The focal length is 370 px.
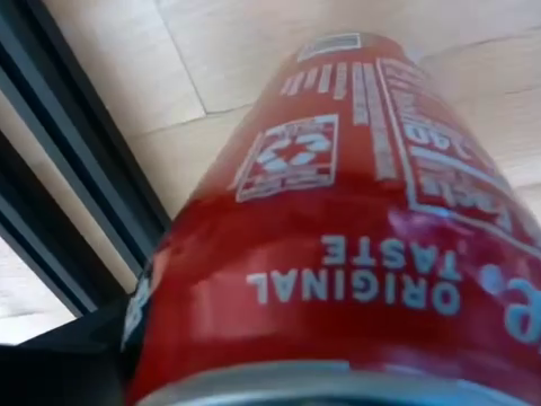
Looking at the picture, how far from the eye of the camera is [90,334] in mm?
63

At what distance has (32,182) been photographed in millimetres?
179

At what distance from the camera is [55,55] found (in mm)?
142

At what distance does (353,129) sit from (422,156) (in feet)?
0.042

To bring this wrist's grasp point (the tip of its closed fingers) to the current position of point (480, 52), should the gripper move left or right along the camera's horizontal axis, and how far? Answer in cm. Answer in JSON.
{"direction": "right", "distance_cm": 5.3}

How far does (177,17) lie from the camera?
0.437 ft

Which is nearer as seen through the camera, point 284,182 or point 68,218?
point 284,182

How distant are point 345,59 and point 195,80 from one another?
2.74 inches

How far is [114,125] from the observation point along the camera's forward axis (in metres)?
0.161

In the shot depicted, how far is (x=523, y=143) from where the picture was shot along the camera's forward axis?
13.3 centimetres

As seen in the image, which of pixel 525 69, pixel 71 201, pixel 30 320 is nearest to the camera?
pixel 525 69

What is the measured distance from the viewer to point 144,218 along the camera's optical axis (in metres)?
0.178

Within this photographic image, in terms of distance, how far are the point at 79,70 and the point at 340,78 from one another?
113mm

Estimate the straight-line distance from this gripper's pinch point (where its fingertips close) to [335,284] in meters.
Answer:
0.066

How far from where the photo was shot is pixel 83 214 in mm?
189

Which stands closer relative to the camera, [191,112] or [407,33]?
[407,33]

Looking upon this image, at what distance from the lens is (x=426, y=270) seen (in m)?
0.044

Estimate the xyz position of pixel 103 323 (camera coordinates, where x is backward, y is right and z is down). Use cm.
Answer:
(-6.7, -3.0, 2.2)

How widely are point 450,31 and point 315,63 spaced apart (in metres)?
0.055

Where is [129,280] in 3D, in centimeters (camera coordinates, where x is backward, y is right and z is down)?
(-20.8, -7.8, 4.3)

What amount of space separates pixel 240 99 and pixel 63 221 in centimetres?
11.2

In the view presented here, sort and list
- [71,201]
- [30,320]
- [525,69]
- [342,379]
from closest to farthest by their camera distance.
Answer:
[342,379] → [525,69] → [71,201] → [30,320]

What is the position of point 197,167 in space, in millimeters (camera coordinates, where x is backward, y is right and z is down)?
(-167, -32, -16)

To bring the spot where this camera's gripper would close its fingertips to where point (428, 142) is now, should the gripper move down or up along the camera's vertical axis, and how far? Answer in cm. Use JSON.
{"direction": "up", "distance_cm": 3.1}

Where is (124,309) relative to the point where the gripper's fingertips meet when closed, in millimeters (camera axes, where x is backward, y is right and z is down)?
(35, -47, 0)

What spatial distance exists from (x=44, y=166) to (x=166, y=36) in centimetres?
8.9

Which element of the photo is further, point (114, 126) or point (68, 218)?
point (68, 218)
